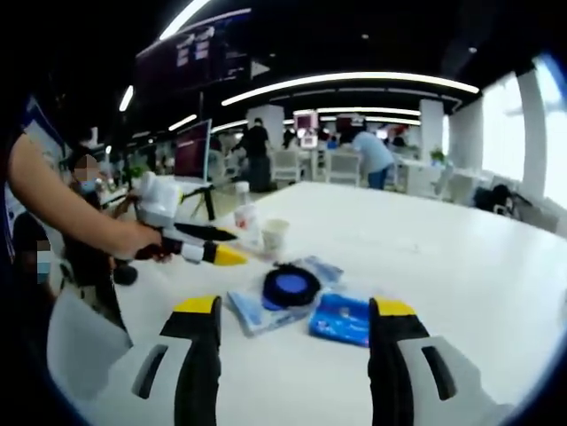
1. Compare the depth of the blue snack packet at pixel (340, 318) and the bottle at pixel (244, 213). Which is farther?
The bottle
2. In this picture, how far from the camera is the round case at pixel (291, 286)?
Roughly 0.35 m
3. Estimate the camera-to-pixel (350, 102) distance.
Roughly 4.75 m
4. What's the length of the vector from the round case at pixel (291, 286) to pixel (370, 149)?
Roughly 2.48 m
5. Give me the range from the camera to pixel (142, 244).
Roughly 0.21 m
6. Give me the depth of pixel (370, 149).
Roughly 2.31 m
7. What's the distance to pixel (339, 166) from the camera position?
Roughly 2.54 m
